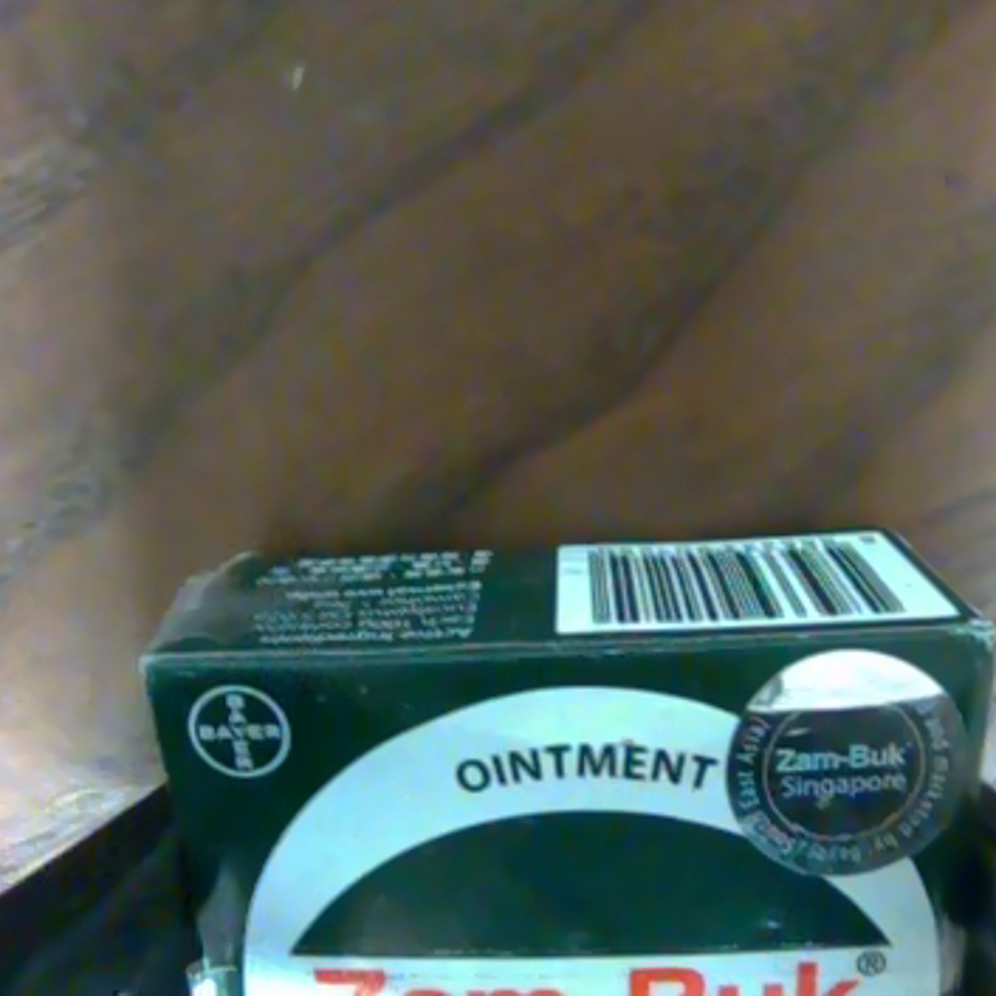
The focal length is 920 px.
lateral and vertical TCP move to the dark green Zam-Buk ointment box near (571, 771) (mm; count right and down as positive) ... (+0, -23)
